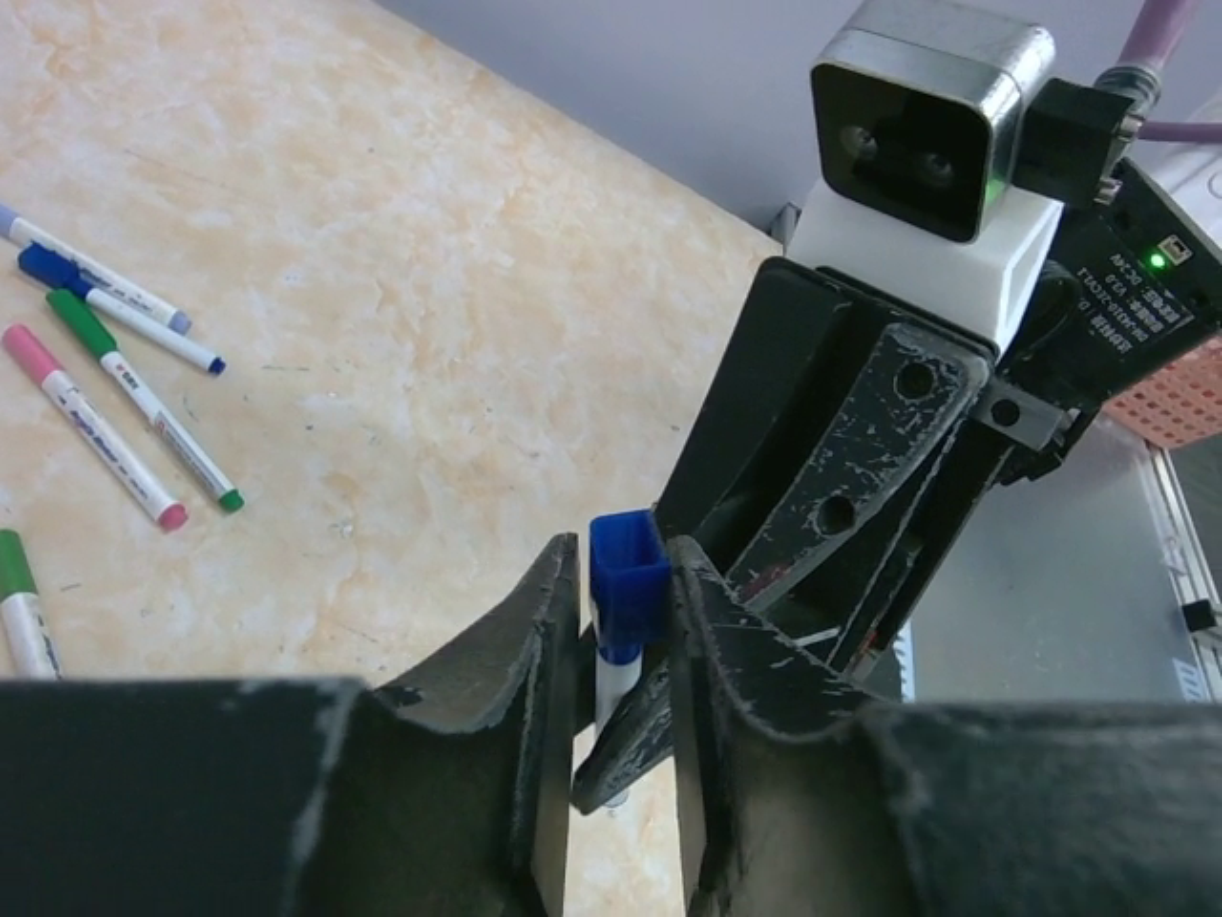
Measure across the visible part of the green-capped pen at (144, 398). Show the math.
True size ≈ 14.4 cm
Edges: (56, 291), (237, 510)
Size in the image = √((237 - 56)² + (510 - 291)²) = 284 px
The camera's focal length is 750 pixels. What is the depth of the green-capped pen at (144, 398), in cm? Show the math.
Distance = focal length × true size / size in the image = 750 × 14.4 / 284 = 38.0 cm
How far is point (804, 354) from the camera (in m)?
0.166
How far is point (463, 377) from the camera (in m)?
0.472
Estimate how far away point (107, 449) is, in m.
0.344
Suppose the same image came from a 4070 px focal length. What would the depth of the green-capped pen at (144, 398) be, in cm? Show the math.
Distance = focal length × true size / size in the image = 4070 × 14.4 / 284 = 206.4 cm
